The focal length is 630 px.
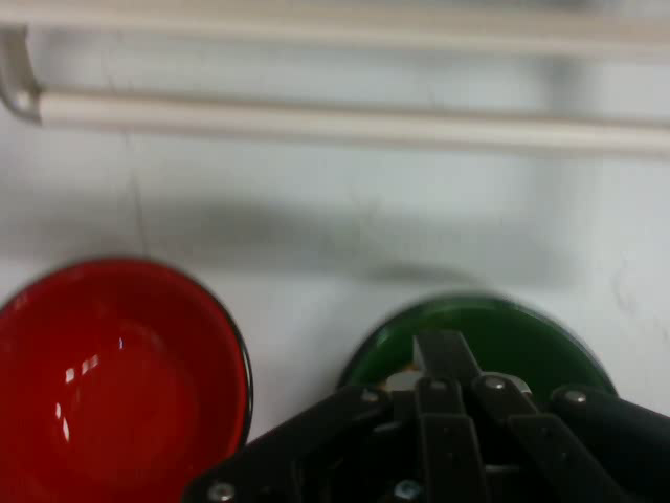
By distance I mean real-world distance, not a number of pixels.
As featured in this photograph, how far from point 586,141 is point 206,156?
0.243m

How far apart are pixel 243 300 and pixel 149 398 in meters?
0.081

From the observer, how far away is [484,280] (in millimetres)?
412

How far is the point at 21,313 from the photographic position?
1.129ft

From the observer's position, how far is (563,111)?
0.448m

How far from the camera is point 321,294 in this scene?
407 mm

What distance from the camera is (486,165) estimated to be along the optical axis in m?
0.436

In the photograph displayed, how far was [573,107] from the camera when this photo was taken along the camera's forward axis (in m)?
0.449

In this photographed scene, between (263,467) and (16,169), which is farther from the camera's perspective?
(16,169)

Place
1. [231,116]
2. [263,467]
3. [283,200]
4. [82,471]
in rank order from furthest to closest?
[283,200], [82,471], [231,116], [263,467]

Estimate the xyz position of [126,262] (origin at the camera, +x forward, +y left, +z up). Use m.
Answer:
(0.353, 0.116, -0.007)

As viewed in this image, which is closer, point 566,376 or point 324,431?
point 324,431

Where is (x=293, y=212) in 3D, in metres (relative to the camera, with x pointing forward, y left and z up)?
(0.423, 0.028, 0.026)

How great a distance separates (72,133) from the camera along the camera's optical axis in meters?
0.435

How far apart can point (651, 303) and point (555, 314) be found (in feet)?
0.205

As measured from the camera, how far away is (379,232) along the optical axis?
1.379 feet

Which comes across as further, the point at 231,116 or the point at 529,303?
the point at 529,303

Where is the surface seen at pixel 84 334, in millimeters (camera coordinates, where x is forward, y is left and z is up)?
(379, 149, -50)

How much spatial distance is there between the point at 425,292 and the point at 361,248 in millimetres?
50

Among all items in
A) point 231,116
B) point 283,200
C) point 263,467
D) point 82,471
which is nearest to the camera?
point 263,467

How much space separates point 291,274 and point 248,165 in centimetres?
8.3

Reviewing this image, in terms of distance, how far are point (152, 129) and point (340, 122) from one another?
9.6 cm

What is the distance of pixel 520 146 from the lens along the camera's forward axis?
32.6 centimetres
